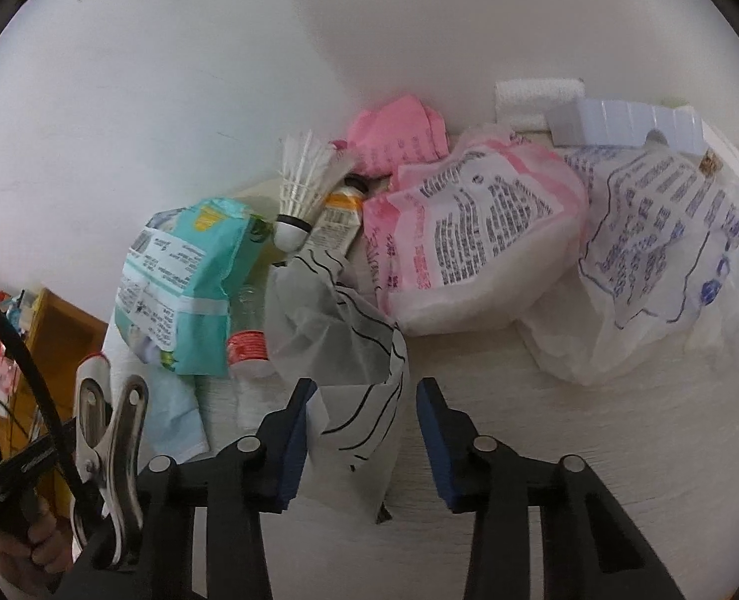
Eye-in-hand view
distance camera the point at (178, 405)
Measure in cm.
Answer: 17.8
I'd like the distance from the camera to the point at (252, 477). Measure in cm.
Answer: 6.4
How far is the point at (265, 518) from me, looking through this camera? Measure in cm.
Answer: 13.7
What's the camera's distance to the point at (211, 147)? Measure in cm.
Answer: 23.7
Estimate the real-world distance between the point at (178, 283) and the point at (232, 425). Measure in cm.
Answer: 10.1
